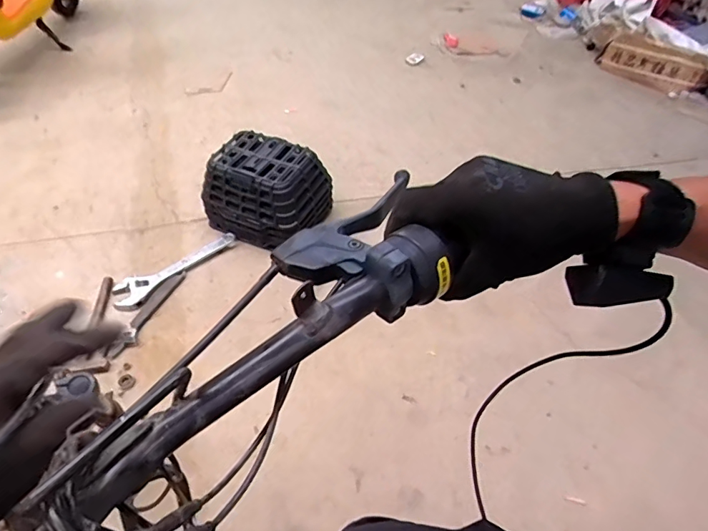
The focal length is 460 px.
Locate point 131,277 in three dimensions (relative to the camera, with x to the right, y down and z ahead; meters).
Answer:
(-0.584, 0.031, 1.218)

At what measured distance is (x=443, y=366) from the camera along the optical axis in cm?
106.7

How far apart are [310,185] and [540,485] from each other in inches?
34.87

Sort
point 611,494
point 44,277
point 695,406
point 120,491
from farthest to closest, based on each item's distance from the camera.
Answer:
point 44,277, point 695,406, point 611,494, point 120,491

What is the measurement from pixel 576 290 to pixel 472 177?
11.4 cm

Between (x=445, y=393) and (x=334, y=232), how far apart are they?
0.80 m

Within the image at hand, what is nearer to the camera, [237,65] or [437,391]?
[437,391]

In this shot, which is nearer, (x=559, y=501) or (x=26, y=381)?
(x=26, y=381)

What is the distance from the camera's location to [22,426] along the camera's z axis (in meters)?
0.25

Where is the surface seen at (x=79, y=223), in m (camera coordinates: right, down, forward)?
(-0.815, -0.124, 1.382)

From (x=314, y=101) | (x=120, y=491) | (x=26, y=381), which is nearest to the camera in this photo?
(x=120, y=491)

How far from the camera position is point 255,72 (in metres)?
2.09

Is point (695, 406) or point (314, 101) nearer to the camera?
point (695, 406)

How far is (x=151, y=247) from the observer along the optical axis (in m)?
1.31

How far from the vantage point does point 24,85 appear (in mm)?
2040

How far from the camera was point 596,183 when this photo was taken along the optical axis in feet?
1.00

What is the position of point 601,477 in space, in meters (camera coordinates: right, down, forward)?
(0.492, 0.423, 0.927)

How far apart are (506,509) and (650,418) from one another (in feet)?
1.28

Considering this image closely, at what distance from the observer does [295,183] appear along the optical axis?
1216mm

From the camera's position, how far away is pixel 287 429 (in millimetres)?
953

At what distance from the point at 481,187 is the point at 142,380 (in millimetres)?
961

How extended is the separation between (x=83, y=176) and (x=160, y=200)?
29.2 cm

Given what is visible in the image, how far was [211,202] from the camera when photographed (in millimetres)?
1299
